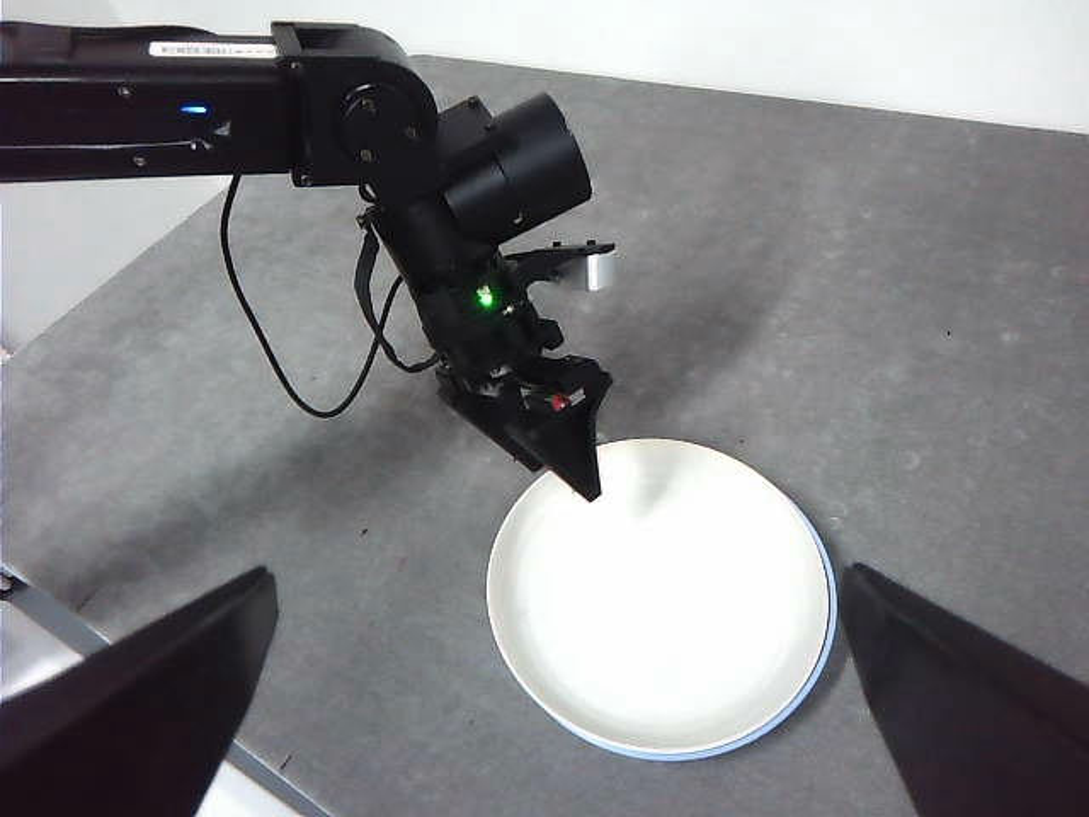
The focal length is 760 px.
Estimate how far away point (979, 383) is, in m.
0.546
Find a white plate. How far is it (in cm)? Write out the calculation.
Pixel: (666, 598)
Edge pixels: (526, 492), (797, 708)
Size in the image = sqrt((797 - 526)**2 + (708 - 492)**2) = 347 px
True size ~ 21.5 cm
Depth = focal length * true size / size in the image = 760 * 21.5 / 347 = 47.1 cm
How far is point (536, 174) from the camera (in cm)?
37.2
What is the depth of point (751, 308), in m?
0.631
